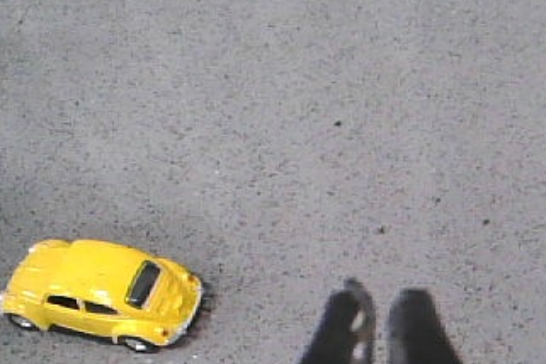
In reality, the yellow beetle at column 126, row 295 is 5 cm wide.
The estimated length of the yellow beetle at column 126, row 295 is 10 cm.
